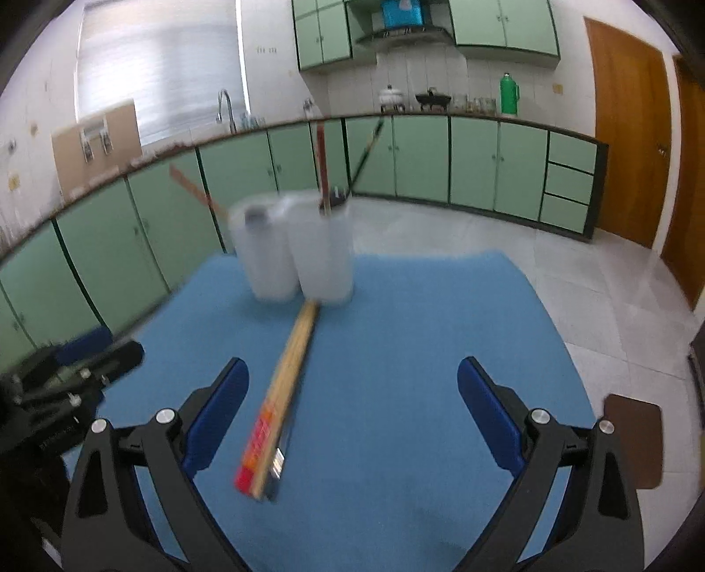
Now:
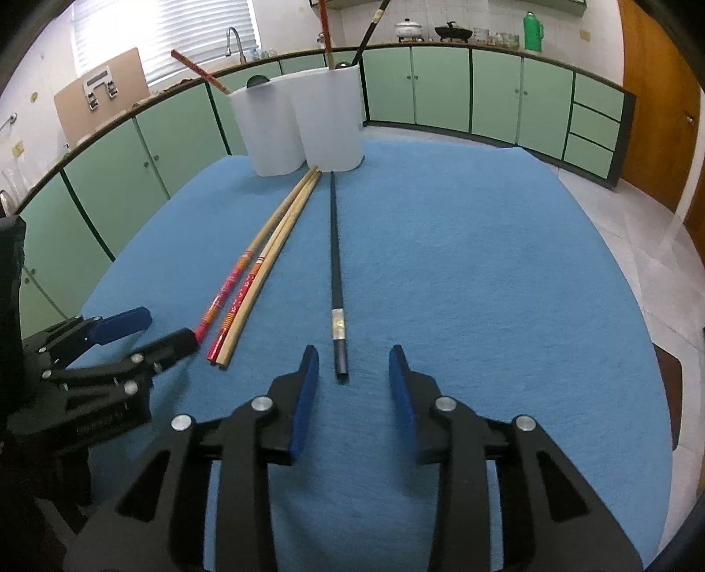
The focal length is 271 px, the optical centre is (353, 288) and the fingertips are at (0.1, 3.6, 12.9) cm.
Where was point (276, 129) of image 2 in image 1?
[274, 261]
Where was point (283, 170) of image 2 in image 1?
[280, 297]
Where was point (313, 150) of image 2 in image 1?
[309, 286]
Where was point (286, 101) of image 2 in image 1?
[283, 238]
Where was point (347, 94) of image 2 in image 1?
[341, 239]
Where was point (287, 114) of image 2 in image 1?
[284, 248]
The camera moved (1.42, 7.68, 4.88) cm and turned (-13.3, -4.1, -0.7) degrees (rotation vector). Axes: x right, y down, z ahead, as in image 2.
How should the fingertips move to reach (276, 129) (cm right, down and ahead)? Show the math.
Same point in image 1: (274, 261)
Lens distortion: too large to triangulate
Estimated depth ≈ 26.1 cm
Right of the camera ≈ -8.8 cm
Down from the camera ≈ -18.1 cm
Offset = (right, down, depth) - fingertips = (-8.8, -18.1, 26.1) - (0.1, 3.6, 12.9) = (-8.9, -21.7, 13.2) cm
Between the fingers? no
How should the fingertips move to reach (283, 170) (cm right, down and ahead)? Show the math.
Same point in image 1: (280, 297)
Lens distortion: too large to triangulate
Estimated depth ≈ 30.6 cm
Right of the camera ≈ -8.8 cm
Down from the camera ≈ -14.6 cm
Offset = (right, down, depth) - fingertips = (-8.8, -14.6, 30.6) - (0.1, 3.6, 12.9) = (-8.9, -18.2, 17.7) cm
Between the fingers? no
